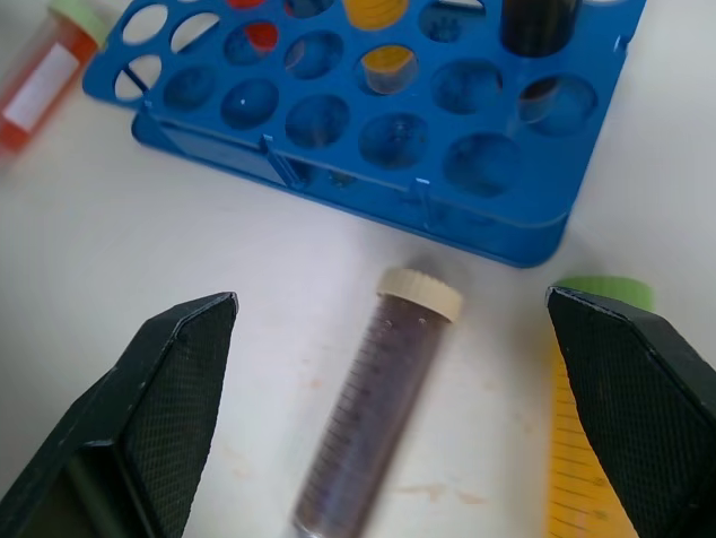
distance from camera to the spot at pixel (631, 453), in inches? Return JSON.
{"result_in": 2.8}

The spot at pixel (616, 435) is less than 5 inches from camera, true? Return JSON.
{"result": true}

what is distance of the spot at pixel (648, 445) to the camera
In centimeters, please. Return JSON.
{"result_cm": 6.8}

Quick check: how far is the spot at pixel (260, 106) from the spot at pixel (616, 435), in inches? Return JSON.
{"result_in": 7.3}

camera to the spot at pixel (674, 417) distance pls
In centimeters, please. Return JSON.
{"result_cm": 6.3}

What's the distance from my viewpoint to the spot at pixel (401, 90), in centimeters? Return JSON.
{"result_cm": 18.3}

